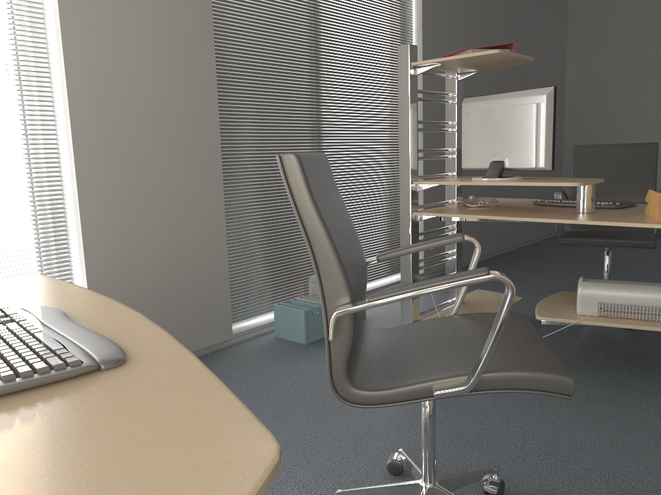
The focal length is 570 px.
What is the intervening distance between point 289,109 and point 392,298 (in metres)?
2.50

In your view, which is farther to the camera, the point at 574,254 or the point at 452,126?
the point at 574,254

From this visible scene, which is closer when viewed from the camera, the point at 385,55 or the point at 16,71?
the point at 16,71

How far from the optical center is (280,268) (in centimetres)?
358

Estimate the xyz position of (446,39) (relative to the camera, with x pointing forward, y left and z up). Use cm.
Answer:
(468, -95, 170)

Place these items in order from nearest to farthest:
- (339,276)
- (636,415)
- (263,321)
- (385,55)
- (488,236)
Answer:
1. (339,276)
2. (636,415)
3. (263,321)
4. (385,55)
5. (488,236)

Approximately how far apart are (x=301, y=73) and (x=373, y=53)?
0.77 m

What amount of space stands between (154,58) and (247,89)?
64 centimetres

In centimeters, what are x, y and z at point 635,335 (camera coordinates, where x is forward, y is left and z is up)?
(315, -168, -48)

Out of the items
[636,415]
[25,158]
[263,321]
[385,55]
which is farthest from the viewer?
[385,55]

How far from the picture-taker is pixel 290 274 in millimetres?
3639

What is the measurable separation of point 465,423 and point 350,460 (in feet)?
1.68

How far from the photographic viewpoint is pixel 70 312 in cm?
119

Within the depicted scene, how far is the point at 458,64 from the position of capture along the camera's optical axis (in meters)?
2.84

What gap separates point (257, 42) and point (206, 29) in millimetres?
407

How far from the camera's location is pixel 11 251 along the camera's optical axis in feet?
7.83

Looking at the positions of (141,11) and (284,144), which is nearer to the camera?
(141,11)

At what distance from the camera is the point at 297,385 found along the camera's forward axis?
262 centimetres

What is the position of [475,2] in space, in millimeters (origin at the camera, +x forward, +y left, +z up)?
(4982, -1261, 2138)

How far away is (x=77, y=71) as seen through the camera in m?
2.47

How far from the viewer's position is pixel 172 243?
9.49 feet

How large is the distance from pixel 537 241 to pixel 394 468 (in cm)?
507

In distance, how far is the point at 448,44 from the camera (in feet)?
15.4
